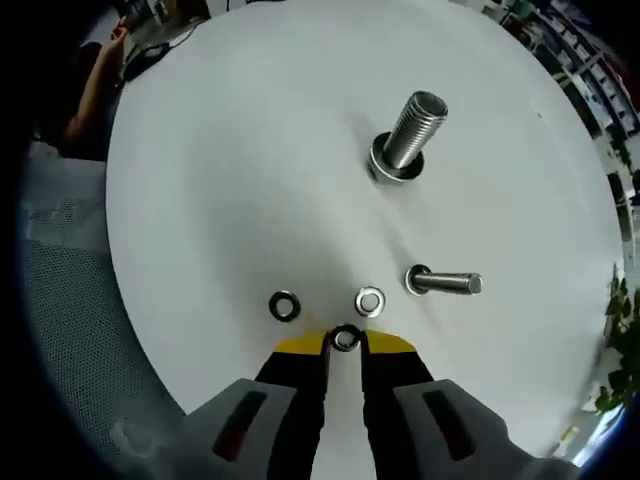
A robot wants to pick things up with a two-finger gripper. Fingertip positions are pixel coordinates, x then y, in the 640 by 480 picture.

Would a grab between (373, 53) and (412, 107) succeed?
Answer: No

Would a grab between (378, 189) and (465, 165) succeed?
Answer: No

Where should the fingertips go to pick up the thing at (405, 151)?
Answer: [[361, 107], [451, 173]]

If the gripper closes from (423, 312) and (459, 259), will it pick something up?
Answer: Yes

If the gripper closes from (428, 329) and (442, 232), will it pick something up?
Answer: Yes

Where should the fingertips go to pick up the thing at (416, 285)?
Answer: [[438, 315], [440, 245]]

